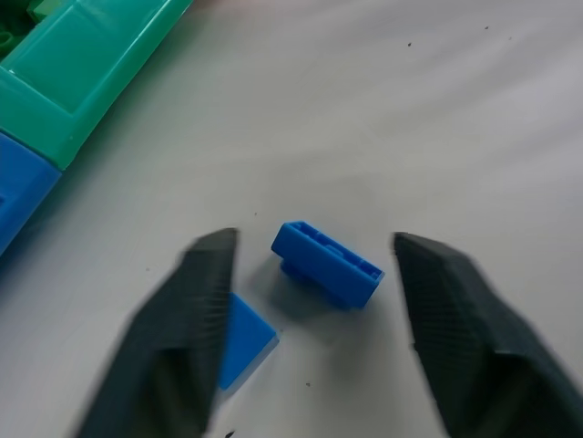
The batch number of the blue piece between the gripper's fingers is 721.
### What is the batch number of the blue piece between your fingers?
The batch number of that blue piece is 721.

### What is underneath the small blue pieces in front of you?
A pale, whitish surface

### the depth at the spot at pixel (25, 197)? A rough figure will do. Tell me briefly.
The spot at pixel (25, 197) lies at roughly 10cm from the camera.

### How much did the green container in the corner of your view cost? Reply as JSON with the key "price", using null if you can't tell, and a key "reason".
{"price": null, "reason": "The price can't be told from the photo."}

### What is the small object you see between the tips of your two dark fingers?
A blue plastic toy block

